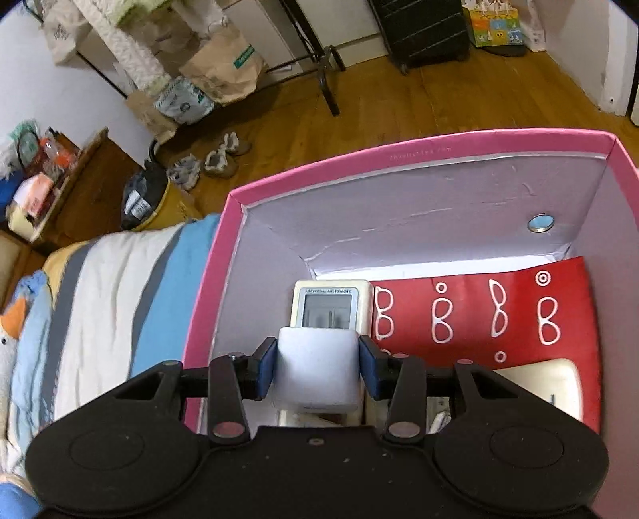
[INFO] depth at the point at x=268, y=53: 113 cm
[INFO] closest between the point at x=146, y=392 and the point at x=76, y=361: the point at x=146, y=392
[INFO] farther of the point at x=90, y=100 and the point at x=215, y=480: the point at x=90, y=100
